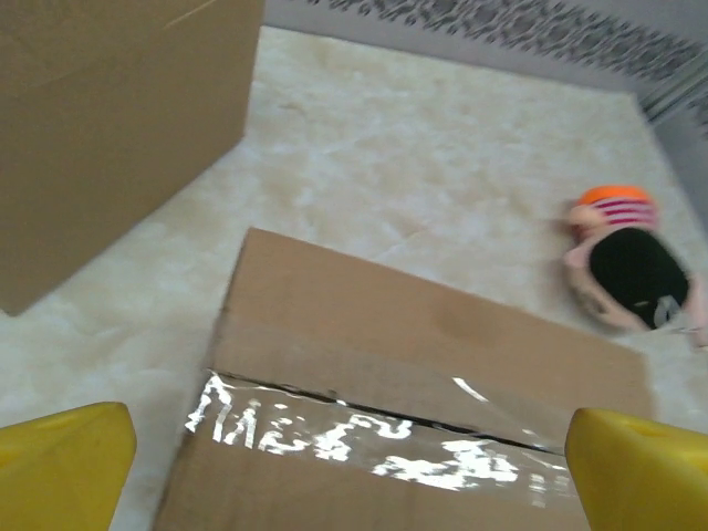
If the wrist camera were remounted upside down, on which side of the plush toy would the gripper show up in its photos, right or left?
right

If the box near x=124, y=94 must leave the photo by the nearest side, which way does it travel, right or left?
left

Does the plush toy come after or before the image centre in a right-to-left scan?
before

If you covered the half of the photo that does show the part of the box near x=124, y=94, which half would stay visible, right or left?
right

